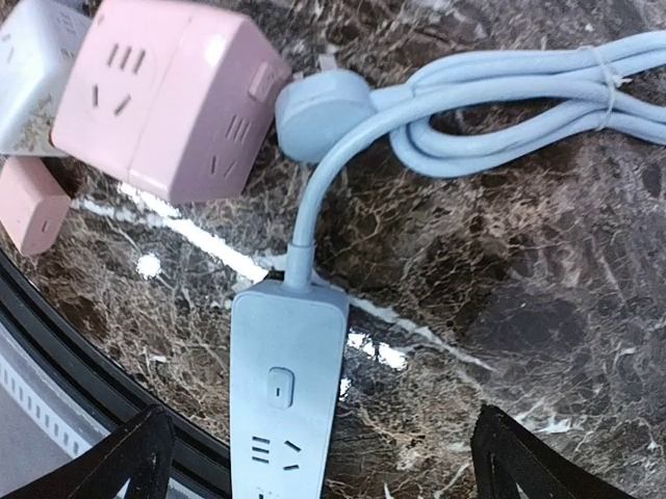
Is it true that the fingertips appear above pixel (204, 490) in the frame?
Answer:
yes
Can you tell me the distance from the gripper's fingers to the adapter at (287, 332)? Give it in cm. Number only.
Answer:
4.3
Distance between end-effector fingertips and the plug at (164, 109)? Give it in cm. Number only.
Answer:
10.2
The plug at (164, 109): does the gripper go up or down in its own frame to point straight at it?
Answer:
up
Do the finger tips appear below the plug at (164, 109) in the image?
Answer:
yes
